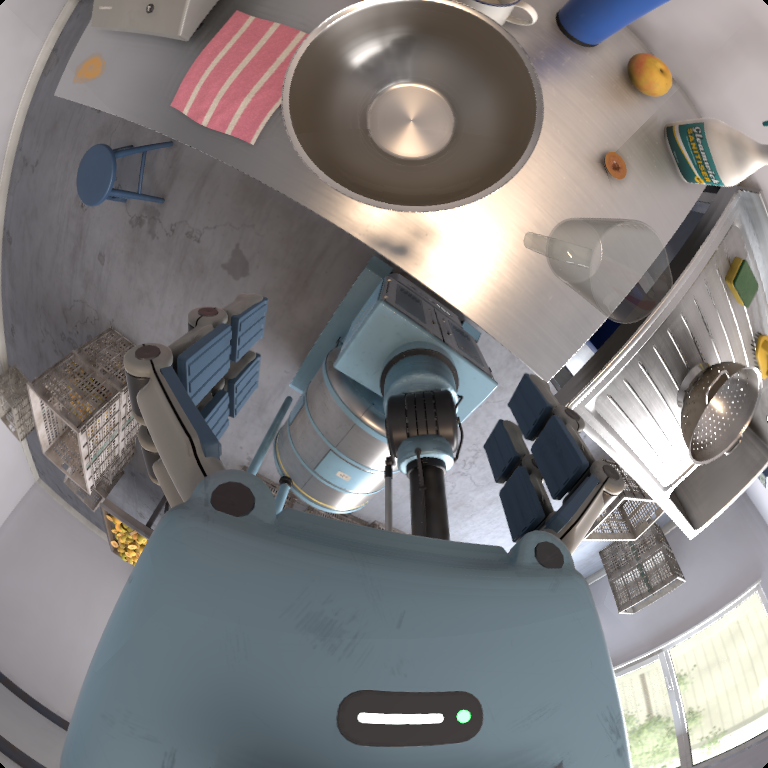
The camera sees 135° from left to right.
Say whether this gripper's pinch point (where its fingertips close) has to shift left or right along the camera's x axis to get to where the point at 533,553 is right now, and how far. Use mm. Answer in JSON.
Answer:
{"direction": "right", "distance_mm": 29}

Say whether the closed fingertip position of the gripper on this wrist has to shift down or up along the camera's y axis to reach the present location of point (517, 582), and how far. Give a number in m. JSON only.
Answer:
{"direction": "down", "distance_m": 0.037}

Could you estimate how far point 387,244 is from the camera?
415 mm

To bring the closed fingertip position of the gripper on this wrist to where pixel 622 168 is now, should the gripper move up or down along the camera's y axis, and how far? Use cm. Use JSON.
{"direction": "up", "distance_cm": 30.5}

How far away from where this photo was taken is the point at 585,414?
536 millimetres

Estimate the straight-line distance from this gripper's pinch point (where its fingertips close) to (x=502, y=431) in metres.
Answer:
0.062

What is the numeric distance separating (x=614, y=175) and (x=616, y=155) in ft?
0.106

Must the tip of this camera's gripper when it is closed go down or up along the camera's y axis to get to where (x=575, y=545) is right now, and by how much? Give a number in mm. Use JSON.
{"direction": "down", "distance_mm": 44}

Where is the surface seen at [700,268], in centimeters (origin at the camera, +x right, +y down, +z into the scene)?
(57.6, -21.0, 36.3)

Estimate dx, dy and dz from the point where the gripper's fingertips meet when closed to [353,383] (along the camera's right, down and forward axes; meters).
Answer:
(-0.086, 0.001, 0.747)

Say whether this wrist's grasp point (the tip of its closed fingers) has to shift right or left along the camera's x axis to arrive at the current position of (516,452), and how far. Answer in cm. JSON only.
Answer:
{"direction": "right", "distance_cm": 5.8}

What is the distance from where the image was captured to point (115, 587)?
9.019 feet

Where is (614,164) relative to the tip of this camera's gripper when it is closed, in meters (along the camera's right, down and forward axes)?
(0.326, -0.310, 0.156)

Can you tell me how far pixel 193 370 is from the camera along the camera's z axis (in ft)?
0.268

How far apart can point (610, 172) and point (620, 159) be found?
3.1 centimetres

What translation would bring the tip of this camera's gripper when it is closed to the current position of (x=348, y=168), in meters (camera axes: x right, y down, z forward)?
(-0.043, -0.248, 0.170)

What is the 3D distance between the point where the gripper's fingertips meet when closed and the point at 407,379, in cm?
54.5

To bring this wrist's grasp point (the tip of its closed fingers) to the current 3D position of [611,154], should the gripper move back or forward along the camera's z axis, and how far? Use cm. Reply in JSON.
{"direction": "forward", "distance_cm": 14.6}

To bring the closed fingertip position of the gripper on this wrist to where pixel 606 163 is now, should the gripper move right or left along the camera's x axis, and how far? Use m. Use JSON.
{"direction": "right", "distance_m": 0.309}

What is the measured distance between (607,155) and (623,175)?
0.126 feet
